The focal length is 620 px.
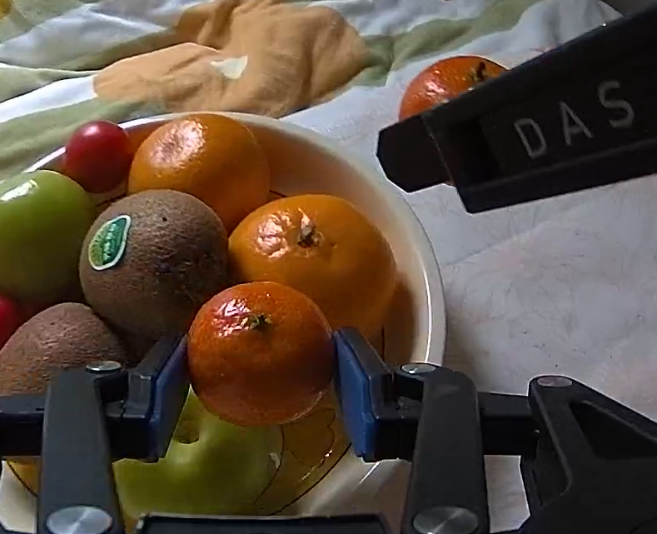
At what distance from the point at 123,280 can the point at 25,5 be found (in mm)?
653

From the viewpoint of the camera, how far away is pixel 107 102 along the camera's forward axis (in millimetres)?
571

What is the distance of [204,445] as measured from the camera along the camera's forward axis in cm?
16.4

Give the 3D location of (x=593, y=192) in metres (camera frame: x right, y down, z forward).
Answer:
(0.129, -0.033, 0.280)

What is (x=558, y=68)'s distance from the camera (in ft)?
0.237

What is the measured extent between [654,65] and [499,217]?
0.217m

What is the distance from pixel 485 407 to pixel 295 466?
0.384 ft

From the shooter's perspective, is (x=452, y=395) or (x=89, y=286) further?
(x=89, y=286)

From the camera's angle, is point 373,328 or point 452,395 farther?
point 373,328

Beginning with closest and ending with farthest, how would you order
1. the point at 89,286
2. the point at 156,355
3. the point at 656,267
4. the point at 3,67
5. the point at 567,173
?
the point at 567,173
the point at 156,355
the point at 89,286
the point at 656,267
the point at 3,67

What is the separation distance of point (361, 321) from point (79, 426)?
0.130 m

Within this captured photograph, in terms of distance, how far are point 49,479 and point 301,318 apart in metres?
0.077

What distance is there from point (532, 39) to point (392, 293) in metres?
0.473

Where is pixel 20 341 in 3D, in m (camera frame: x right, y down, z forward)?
(-0.102, 0.027, 0.189)

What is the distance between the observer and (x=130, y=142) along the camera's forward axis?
247mm

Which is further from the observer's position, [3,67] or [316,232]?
[3,67]

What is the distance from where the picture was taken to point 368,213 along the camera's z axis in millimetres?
245

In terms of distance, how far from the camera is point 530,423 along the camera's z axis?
0.321 ft

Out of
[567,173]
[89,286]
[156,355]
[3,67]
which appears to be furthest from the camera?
[3,67]

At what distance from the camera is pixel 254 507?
18.0 cm

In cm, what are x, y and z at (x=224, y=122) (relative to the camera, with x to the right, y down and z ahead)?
(-4.2, -5.9, 24.5)

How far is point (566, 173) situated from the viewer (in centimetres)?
8.1

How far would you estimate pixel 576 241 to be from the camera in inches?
10.41
